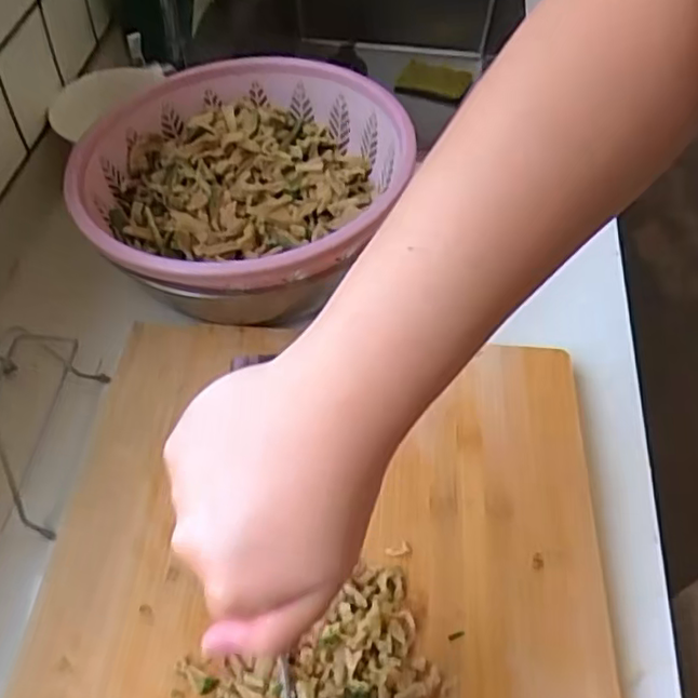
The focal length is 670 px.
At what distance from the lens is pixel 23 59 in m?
0.608

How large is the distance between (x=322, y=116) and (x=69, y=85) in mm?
254

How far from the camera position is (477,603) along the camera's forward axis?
435 millimetres

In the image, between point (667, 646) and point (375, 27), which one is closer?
point (667, 646)

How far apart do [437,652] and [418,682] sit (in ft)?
0.074

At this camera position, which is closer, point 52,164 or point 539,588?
point 539,588

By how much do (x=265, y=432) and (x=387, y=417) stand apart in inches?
1.77

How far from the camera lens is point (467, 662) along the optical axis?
1.348 ft

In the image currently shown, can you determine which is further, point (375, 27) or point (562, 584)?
point (375, 27)

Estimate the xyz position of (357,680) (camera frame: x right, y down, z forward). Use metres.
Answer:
(0.005, 0.195, 0.394)

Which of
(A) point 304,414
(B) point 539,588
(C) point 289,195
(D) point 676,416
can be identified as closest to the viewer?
(A) point 304,414

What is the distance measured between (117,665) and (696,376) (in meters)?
1.375

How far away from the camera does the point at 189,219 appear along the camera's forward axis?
59.3 cm

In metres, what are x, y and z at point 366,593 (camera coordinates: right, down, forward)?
(0.011, 0.156, 0.427)

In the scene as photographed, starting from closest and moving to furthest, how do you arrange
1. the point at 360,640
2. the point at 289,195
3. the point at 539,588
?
the point at 360,640 < the point at 539,588 < the point at 289,195

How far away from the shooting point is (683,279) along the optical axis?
62.23 inches

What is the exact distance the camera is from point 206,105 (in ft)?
2.144

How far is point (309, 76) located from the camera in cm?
63.9

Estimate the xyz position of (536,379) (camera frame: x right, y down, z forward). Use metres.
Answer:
(0.153, 0.025, 0.545)

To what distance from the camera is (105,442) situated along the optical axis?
0.499 m

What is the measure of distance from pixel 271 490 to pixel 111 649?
0.823ft

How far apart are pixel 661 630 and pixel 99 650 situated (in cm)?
36.3

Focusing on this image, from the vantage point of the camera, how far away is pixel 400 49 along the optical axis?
1.135 meters
